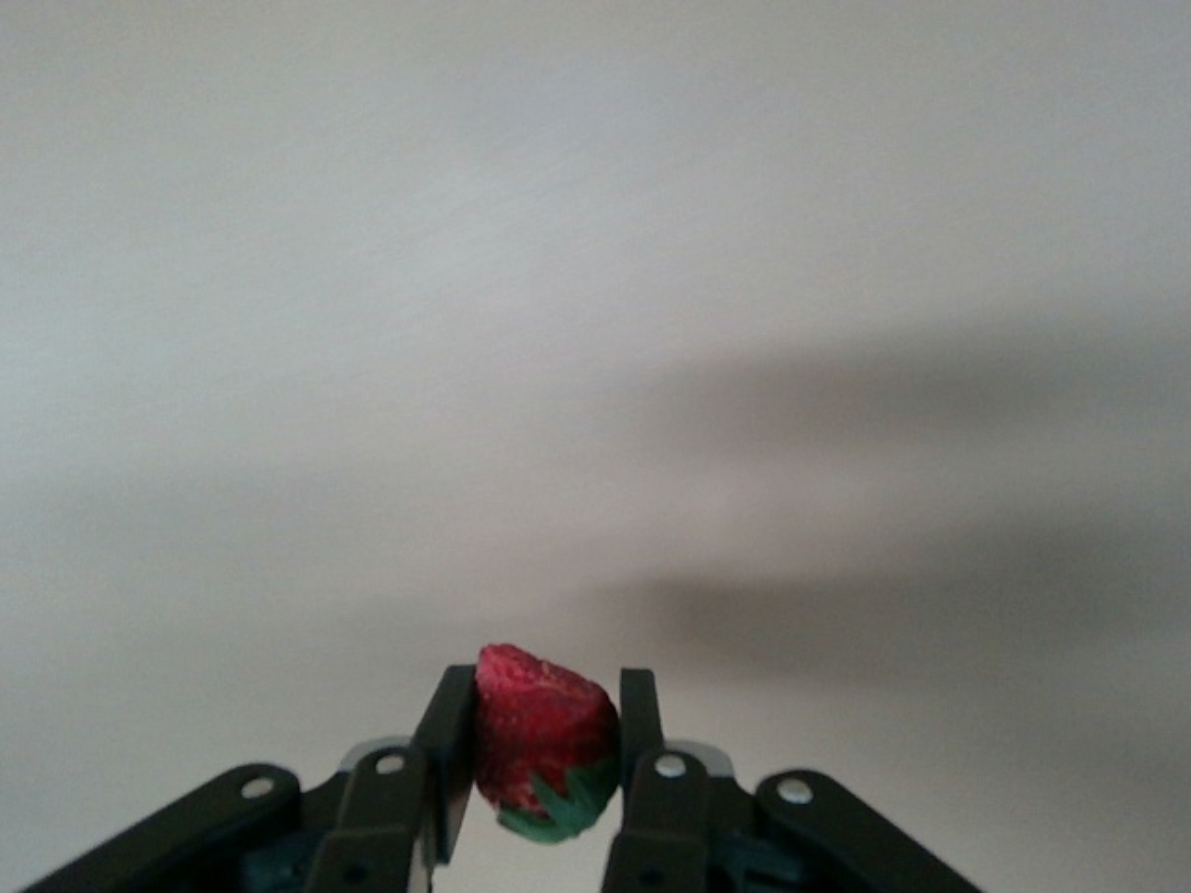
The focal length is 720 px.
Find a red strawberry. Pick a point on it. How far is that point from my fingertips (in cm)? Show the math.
Where the fingertips would meet: at (552, 711), depth ≈ 16.4 cm
Red strawberry: at (548, 726), depth ≈ 13.8 cm
Ahead = object depth − fingertip depth = 13.8 − 16.4 = -2.6 cm
Right of the fingertips ≈ 0.1 cm
Down from the fingertips ≈ -0.7 cm
Distance = √(ahead² + right² + down²) = √((-2.6)² + 0.1² + (-0.7)²) = 2.7 cm
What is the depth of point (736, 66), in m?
0.192
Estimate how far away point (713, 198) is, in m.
0.200
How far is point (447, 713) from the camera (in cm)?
13.7
